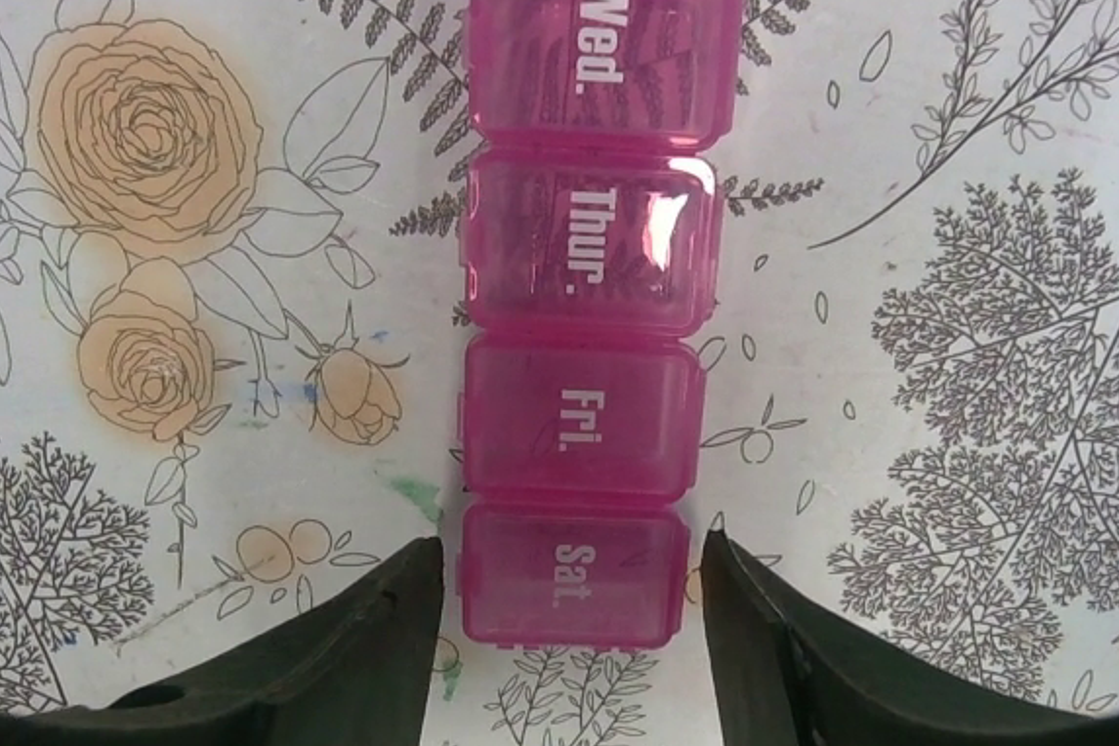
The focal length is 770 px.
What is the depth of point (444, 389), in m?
0.148
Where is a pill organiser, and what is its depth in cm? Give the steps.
Position in the image: (584, 243)
Edges: (463, 237), (717, 248)
Size in the image = sqrt((717 - 463)^2 + (248 - 237)^2) = 254 px
True size ≈ 4.1 cm
Distance from the camera = focal length * true size / size in the image = 770 * 4.1 / 254 = 12.4 cm
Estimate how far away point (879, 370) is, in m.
0.149
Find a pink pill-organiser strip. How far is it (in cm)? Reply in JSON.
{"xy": [602, 77], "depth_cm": 11.1}
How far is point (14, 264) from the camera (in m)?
0.139
